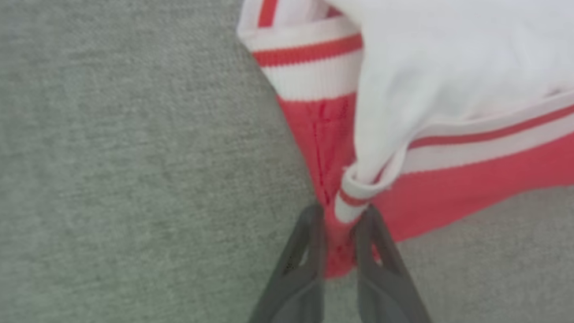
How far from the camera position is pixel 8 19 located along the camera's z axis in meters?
0.102

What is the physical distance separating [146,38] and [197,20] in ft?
0.042

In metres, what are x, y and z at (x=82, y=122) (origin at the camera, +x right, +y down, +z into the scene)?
(-0.047, -0.009, 0.100)

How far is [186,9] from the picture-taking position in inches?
4.03

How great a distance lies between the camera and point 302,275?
3.06 inches

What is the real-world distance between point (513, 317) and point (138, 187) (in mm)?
119

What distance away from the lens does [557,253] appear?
0.371ft

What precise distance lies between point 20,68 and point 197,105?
0.040 meters

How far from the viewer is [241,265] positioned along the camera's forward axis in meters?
0.099

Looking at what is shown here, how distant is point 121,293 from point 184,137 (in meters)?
0.040

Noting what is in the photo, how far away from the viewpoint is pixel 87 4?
4.03 inches

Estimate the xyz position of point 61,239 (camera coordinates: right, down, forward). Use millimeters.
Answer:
(-52, 18, 98)

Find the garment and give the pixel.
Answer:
(566,35)

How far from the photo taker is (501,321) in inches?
4.47

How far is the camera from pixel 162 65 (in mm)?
101
